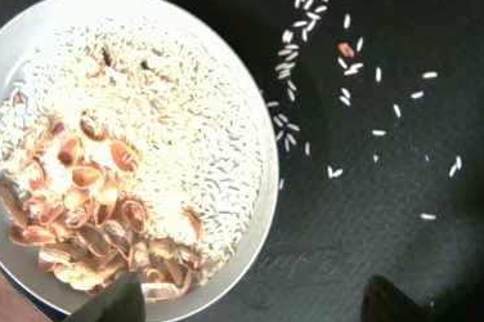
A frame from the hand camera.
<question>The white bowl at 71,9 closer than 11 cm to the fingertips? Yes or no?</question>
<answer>No.</answer>
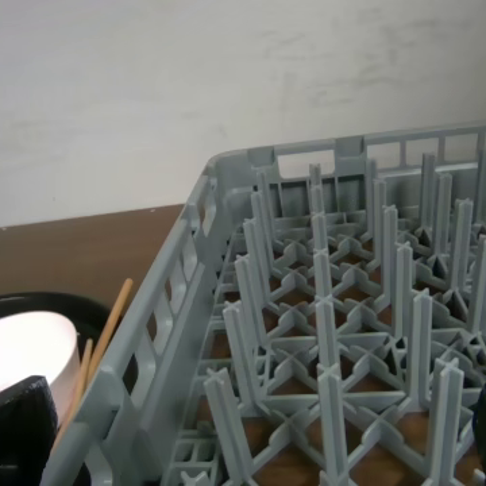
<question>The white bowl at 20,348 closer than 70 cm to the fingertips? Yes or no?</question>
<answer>Yes.</answer>
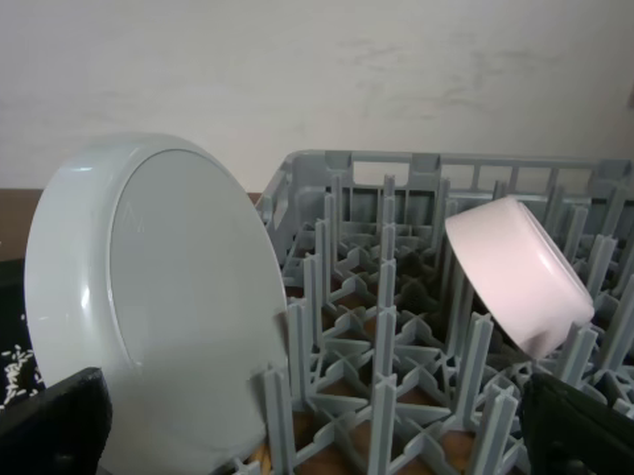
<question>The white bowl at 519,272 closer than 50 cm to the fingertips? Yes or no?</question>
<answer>Yes.</answer>
